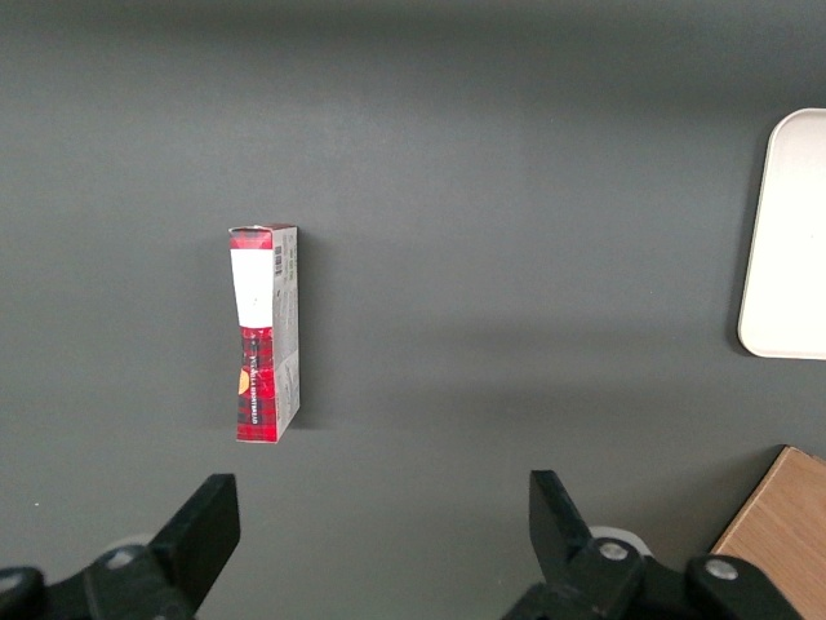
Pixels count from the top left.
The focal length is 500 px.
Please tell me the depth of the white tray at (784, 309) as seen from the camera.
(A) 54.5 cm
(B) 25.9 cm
A
